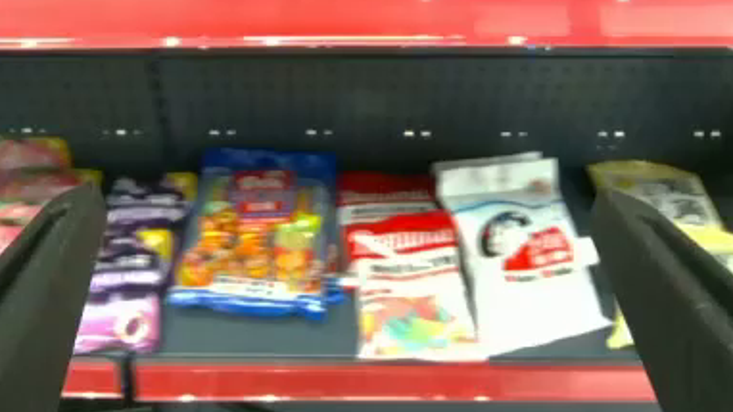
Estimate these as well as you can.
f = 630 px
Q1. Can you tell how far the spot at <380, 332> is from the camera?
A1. 64.2 centimeters, roughly.

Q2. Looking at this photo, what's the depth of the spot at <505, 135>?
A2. 81.7 centimeters.

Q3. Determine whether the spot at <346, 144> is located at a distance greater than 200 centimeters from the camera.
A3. No.

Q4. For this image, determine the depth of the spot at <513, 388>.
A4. That's 65.0 centimeters.

